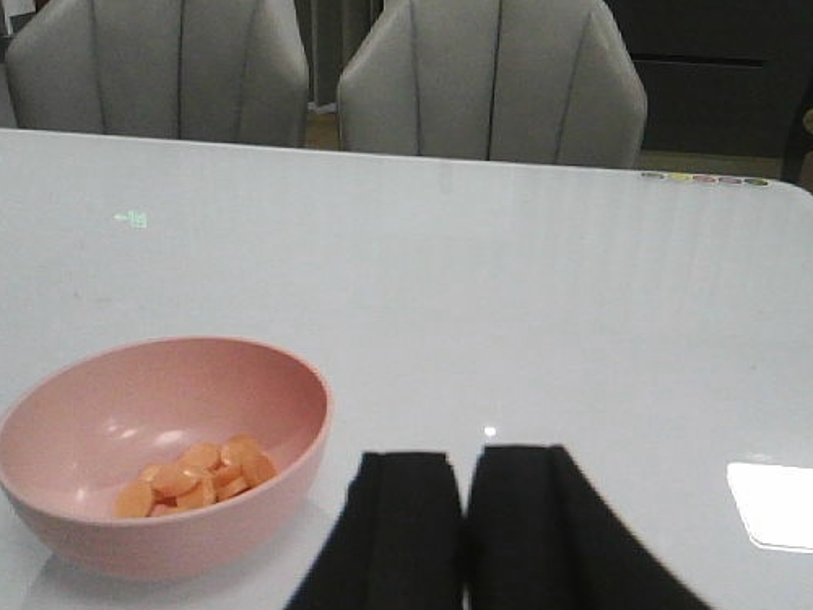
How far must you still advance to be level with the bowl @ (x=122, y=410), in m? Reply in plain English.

Moving straight along its axis, the tool tip reaches the level of the bowl @ (x=122, y=410) after 0.231 m.

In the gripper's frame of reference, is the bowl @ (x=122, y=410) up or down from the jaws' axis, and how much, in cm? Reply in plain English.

The gripper's vertical error to the bowl @ (x=122, y=410), expressed in its own frame, is 11.2 cm down.

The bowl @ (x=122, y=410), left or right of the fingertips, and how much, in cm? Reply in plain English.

In the left-right direction, the bowl @ (x=122, y=410) is displaced from the claw by 15.4 cm to the left.

